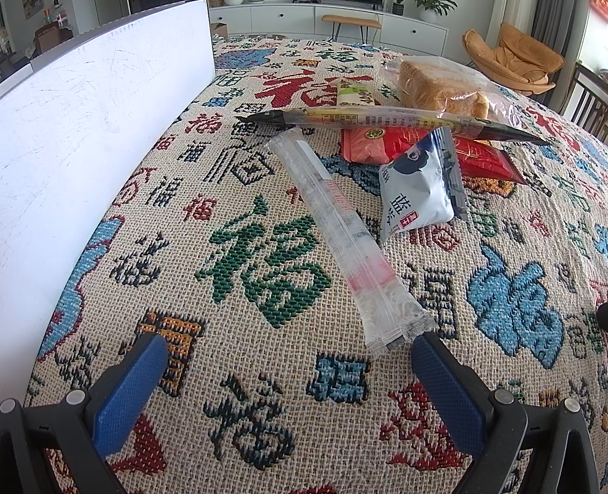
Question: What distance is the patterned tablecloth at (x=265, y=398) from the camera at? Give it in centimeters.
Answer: 9.6 centimeters

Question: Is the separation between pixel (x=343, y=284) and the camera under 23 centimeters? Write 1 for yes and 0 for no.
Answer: 1

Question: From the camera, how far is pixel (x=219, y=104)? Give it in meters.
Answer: 0.231 meters

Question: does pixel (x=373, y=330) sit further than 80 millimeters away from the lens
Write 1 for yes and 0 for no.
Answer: 1

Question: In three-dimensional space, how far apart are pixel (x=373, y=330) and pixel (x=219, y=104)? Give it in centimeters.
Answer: 22.8 centimeters

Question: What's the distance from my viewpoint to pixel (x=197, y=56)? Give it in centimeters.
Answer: 22.0 centimeters

